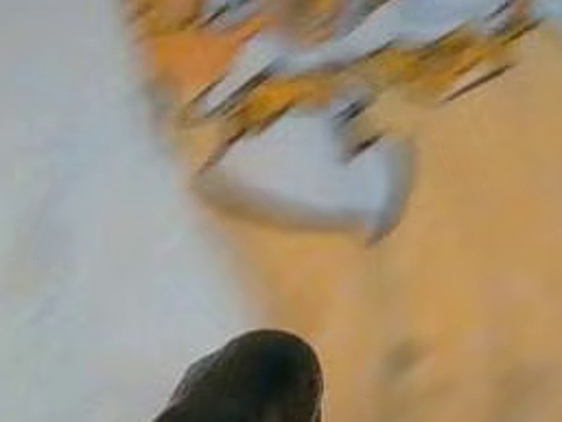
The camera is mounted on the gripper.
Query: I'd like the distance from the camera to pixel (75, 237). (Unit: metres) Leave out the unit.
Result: 0.489
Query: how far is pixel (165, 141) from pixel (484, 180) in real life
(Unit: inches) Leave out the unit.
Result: 8.0
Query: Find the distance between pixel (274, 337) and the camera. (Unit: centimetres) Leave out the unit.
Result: 10.4
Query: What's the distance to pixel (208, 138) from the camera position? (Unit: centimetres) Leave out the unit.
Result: 56.7
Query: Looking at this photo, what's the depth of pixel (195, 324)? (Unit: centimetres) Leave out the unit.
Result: 42.8
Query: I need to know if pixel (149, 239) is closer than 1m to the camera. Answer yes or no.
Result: Yes
